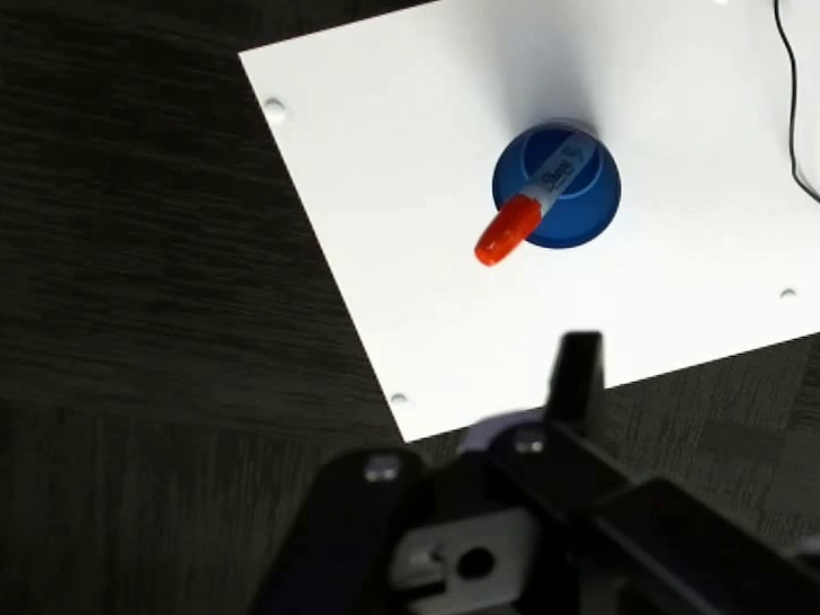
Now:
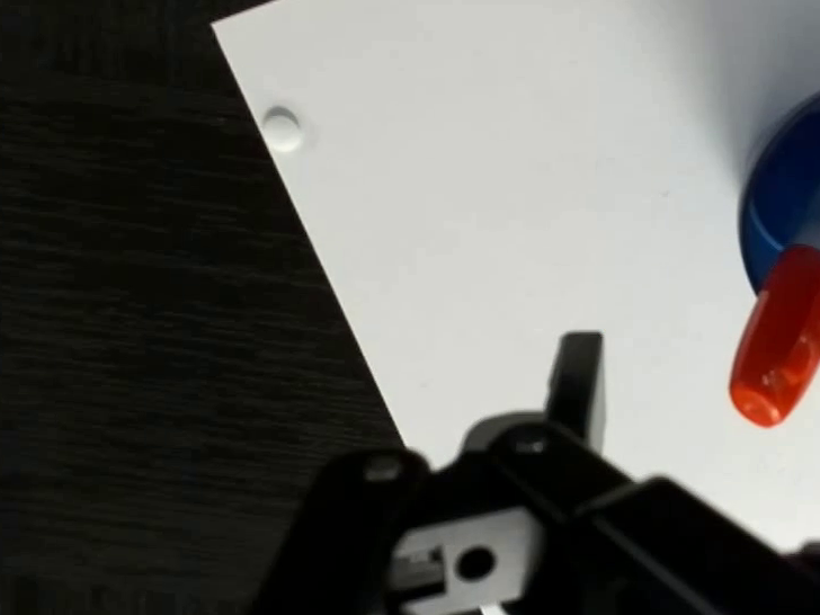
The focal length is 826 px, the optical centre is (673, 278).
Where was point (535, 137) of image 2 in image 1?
[411, 124]
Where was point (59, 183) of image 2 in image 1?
[33, 77]
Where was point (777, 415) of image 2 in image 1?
[493, 262]
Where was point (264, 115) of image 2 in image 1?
[265, 100]
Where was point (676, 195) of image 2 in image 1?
[485, 158]
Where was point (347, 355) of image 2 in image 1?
[276, 234]
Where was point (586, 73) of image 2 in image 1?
[438, 93]
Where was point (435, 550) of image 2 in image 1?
on the gripper
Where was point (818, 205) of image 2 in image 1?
[536, 175]
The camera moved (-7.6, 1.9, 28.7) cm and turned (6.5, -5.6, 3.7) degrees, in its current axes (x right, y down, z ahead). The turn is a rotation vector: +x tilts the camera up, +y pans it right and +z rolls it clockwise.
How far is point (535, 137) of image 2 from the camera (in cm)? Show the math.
Match in image 1: (411, 124)
Lens distortion: small
Corrected for the turn = (411, 124) rotated by (-6.5, 5.6, -3.7) degrees = (494, 236)
Shift in y = 236 - 137 = 99 px
Pixels from centre = 236 - 278 = -42 px
Depth = (focal length * move down - pixels from centre * move ahead) / shift = (826 * 1.9 - (-42) * 28.7) / 99 = (1569.4 - (-1205.4)) / 99 = 2774.8 / 99 = 28.0 cm
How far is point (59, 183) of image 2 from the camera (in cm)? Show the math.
Match in image 1: (33, 77)
Lens distortion: small
Corrected for the turn = (33, 77) rotated by (-6.5, 5.6, -3.7) degrees = (155, 219)
Shift in x = 155 - 59 = 96 px
Pixels from centre = 155 - 673 = -518 px
Depth = (focal length * move right - pixels from centre * move ahead) / shift = (826 * (-7.6) - (-518) * 28.7) / 96 = (-6277.6 - (-14866.6)) / 96 = 8589 / 96 = 89.5 cm
